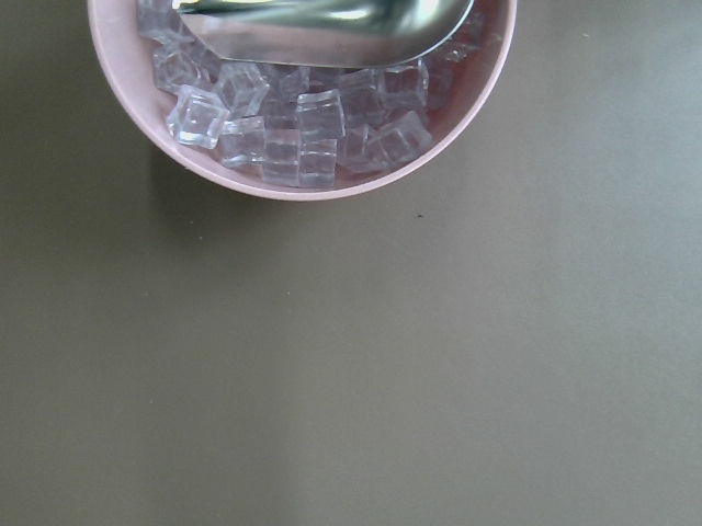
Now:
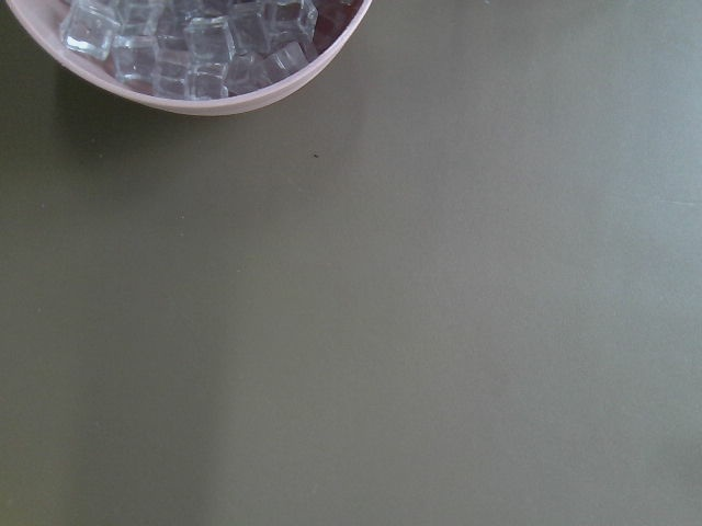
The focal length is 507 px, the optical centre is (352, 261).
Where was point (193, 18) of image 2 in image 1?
[299, 95]
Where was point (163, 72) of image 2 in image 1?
[271, 154]
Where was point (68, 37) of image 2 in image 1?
[178, 131]
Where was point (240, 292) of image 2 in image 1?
[354, 366]
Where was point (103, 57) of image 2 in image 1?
[211, 145]
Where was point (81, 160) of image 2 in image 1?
[181, 243]
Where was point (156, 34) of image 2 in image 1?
[259, 114]
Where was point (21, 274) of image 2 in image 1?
[129, 367]
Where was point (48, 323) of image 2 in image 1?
[161, 416]
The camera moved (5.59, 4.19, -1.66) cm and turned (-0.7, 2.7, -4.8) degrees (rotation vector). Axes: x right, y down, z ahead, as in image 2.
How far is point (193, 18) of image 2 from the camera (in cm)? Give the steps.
Same point in image 1: (299, 95)
Lens distortion: small
Corrected for the turn = (299, 95) rotated by (0.7, -2.7, 4.8) degrees = (289, 82)
Disparity in x = 289 - 193 = 96 px
Pixels from centre = 289 - 352 = -63 px
Depth = (focal length * move right - pixels from centre * move ahead) / disparity = (507 * 5.59 - (-63) * (-1.66)) / 96 = (2834.13 - 104.58) / 96 = 2729.55 / 96 = 28.4 cm
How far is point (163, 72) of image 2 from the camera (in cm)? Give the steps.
Same point in image 1: (271, 154)
Lens distortion: small
Corrected for the turn = (271, 154) rotated by (0.7, -2.7, 4.8) degrees = (256, 139)
Disparity in x = 256 - 163 = 93 px
Pixels from centre = 256 - 352 = -96 px
Depth = (focal length * move right - pixels from centre * move ahead) / disparity = (507 * 5.59 - (-96) * (-1.66)) / 93 = (2834.13 - 159.36) / 93 = 2674.77 / 93 = 28.8 cm
